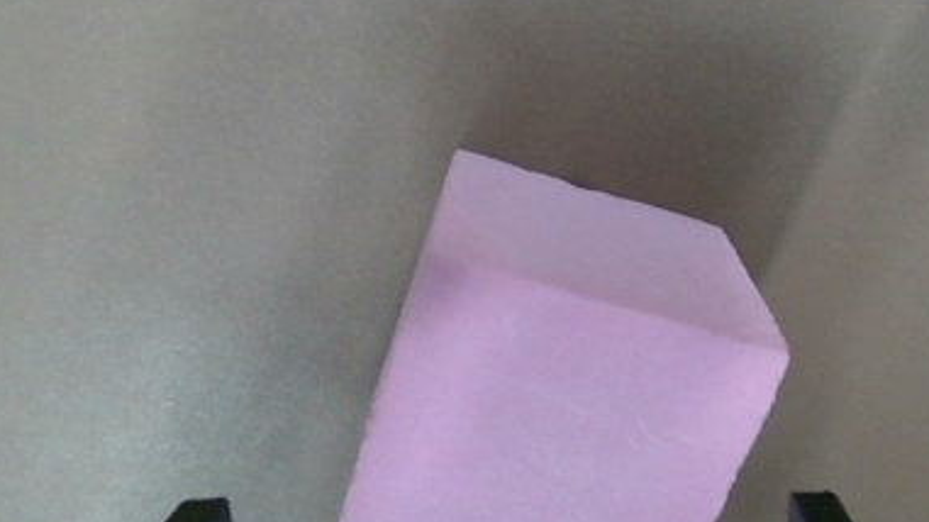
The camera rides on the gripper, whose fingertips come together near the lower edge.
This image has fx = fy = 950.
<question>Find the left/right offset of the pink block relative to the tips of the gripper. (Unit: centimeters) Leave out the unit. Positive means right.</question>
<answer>1.3</answer>
